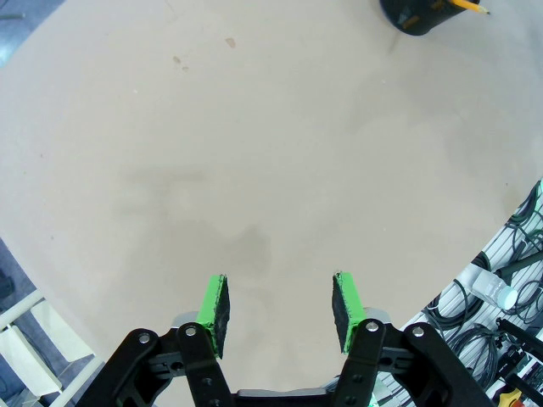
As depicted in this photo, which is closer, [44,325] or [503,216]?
[503,216]

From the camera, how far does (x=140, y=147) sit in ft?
0.966

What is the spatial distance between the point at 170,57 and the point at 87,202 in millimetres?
179

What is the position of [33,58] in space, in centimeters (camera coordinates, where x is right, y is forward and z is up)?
(-28.3, 25.4, 17.8)

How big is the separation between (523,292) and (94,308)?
2.982ft

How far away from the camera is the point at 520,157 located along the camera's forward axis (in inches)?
13.90

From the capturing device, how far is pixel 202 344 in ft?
0.321

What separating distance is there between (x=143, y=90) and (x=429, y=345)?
1.045ft

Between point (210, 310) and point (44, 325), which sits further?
point (44, 325)

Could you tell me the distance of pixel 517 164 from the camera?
0.354 metres

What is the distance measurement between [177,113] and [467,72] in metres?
0.364

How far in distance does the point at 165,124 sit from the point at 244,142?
8.5 cm

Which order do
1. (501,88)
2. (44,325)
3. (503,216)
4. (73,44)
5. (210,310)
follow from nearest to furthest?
(210,310) → (73,44) → (501,88) → (503,216) → (44,325)

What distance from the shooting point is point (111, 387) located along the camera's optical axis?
3.04 inches

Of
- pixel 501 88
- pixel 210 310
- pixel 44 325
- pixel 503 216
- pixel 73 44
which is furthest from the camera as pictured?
pixel 44 325

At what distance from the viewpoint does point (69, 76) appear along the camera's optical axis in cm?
26.8

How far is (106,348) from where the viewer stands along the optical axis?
0.330m

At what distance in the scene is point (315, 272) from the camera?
1.122ft

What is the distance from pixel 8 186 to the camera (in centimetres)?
27.8

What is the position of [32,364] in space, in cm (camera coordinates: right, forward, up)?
(-85.2, 75.0, -55.8)

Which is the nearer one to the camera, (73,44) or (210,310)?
(210,310)

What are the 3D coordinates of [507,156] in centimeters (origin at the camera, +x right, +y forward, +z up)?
(34.5, 34.9, 7.5)

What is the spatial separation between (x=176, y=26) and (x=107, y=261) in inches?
10.58
